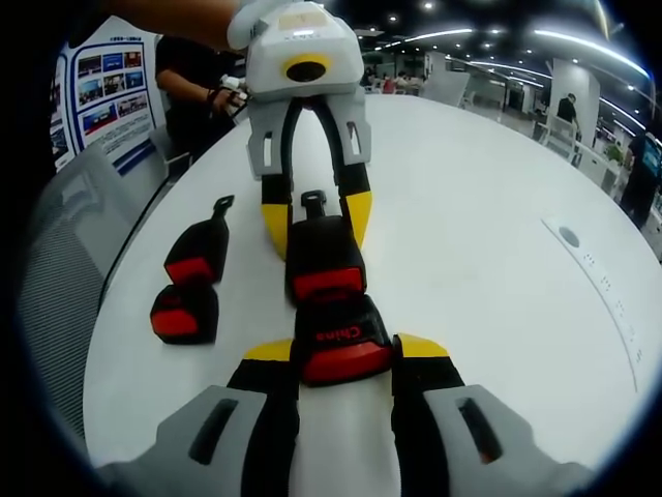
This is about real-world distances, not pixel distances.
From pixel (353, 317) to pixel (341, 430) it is 6.5 centimetres.
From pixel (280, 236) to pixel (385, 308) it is 9.5 centimetres.
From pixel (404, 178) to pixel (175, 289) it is 29.0 centimetres.
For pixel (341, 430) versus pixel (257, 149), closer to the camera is pixel (341, 430).
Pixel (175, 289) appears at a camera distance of 12.6 centimetres.
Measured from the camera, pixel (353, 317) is 11.2 centimetres away.
